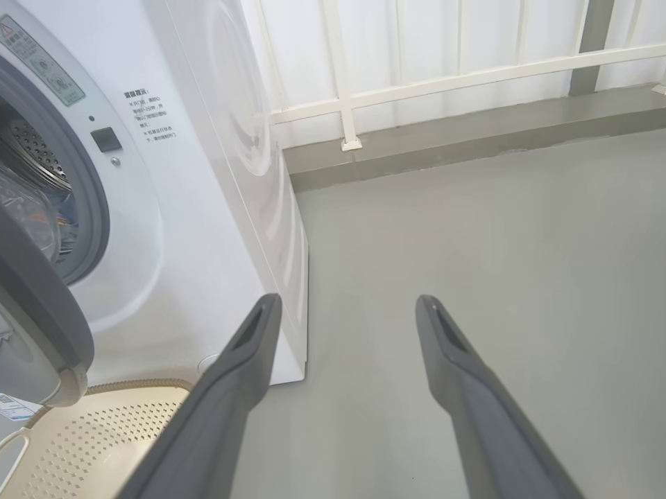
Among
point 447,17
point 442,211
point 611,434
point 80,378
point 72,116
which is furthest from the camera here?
point 447,17

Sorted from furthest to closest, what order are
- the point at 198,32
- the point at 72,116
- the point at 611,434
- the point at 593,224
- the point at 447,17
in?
the point at 447,17, the point at 593,224, the point at 611,434, the point at 198,32, the point at 72,116

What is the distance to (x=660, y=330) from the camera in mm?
560

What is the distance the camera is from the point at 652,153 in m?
1.022

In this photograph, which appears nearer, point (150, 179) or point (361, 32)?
point (150, 179)

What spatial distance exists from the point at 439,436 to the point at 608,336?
0.360m

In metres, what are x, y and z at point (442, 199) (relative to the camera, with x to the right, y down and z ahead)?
(0.327, -0.148, 1.030)

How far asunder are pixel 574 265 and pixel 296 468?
0.690m

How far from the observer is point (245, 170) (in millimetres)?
469

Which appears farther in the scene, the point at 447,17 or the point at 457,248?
the point at 447,17

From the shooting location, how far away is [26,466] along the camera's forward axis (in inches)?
17.98

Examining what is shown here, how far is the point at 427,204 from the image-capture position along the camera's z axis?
3.370ft

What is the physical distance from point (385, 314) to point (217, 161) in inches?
18.46

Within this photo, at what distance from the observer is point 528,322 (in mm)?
625

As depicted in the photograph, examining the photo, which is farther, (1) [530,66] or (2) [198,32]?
(1) [530,66]

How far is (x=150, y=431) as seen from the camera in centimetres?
56.0

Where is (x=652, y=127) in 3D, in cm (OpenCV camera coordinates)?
(109.1, -42.2, 113.8)

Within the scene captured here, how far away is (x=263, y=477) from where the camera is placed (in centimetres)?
48.9

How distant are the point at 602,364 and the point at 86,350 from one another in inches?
28.03

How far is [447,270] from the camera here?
2.563 ft

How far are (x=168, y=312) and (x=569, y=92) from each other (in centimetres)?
161.6

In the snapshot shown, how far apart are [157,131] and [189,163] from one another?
0.125 ft

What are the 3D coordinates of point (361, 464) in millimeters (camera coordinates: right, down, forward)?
(41, 320, 481)
